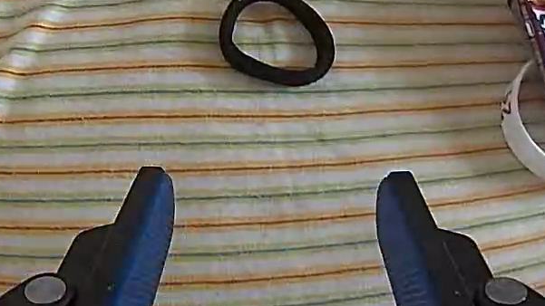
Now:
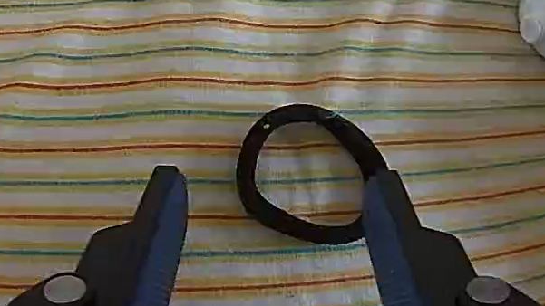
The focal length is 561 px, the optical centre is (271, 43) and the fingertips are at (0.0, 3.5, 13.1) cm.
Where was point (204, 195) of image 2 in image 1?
[195, 50]
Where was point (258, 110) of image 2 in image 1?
out of view
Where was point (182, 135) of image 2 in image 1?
[180, 12]
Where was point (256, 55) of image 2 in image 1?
out of view
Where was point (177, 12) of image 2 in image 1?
out of view
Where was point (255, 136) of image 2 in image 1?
[232, 9]
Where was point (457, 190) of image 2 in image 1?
[391, 59]
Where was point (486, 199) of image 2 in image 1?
[416, 68]
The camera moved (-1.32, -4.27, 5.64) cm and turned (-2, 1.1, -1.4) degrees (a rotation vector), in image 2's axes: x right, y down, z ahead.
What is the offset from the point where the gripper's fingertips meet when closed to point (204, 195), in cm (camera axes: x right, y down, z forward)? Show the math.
In image 1: (195, 50)
Lens distortion: small
Without the rotation = (195, 50) rotated by (2, -1.1, 1.4) degrees = (184, 28)
Parallax in y = 28 - 195 = -167 px
Pixels from centre = 28 - 43 = -15 px
Depth = (focal length * move down - pixels from centre * move ahead) / parallax = (561 * (-4.27) - (-15) * 5.64) / (-167) = (-2395.47 - (-84.6)) / (-167) = -2310.87 / (-167) = 13.8 cm
Right of the camera = (x - centre x) * depth / focal length = (204 - 271) * 13.8 / 561 = -1.6 cm
Down from the camera = (y - centre y) * depth / focal length = (195 - 43) * 13.8 / 561 = 3.7 cm
From the fingertips = (right, down, depth) - fingertips = (-1.6, 3.7, 13.8) - (0.0, 3.5, 13.1) = (-1.6, 0.2, 0.7) cm
If I closed now, would that point be between the fingertips? maybe
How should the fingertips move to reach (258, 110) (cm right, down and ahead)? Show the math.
In image 1: out of view, so can't triangulate
Depth ≈ 14.9 cm
Right of the camera = (x - centre x) * depth / focal length = (258 - 271) * 14.9 / 561 = -0.3 cm
Down from the camera = (y - centre y) * depth / focal length = (110 - 43) * 14.9 / 561 = 1.8 cm
From the fingertips = (right, down, depth) - fingertips = (-0.3, 1.8, 14.9) - (0.0, 3.5, 13.1) = (-0.3, -1.7, 1.8) cm
If I closed now, would that point be between the fingertips? no
